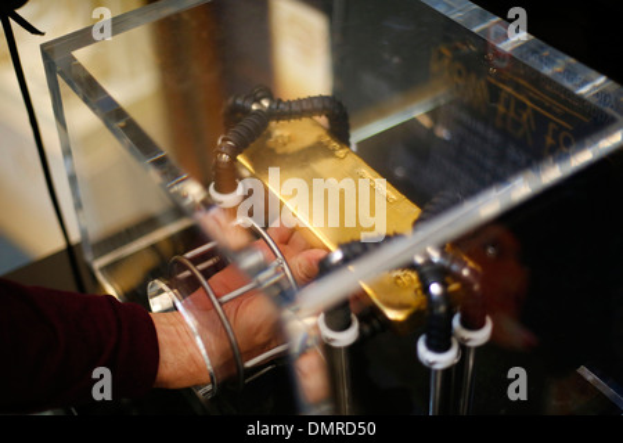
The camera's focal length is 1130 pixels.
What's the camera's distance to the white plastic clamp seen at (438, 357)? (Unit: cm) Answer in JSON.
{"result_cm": 117.2}
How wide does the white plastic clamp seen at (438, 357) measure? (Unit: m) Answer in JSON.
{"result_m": 0.042}
